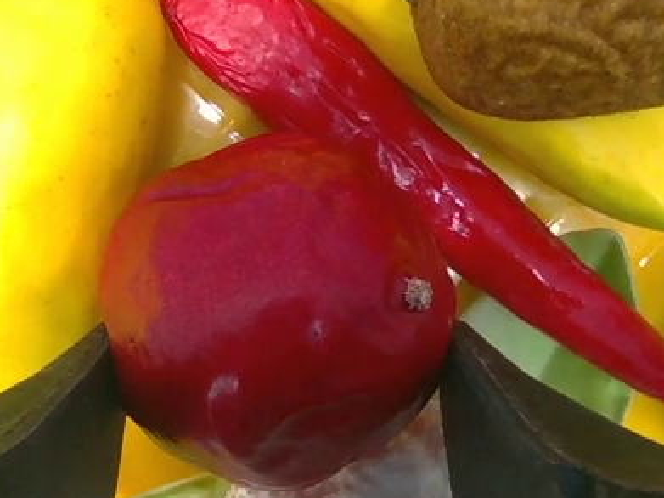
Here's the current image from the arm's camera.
farther from camera: the spot at (197, 145) or the spot at (104, 459)? Return JSON.
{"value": "spot at (197, 145)"}
which one closer to camera, the spot at (646, 333) or the spot at (605, 34)? Return JSON.
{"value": "spot at (605, 34)"}
How far off is the spot at (9, 441) from the spot at (362, 335) in centimeters? Return JSON.
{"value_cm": 5.4}
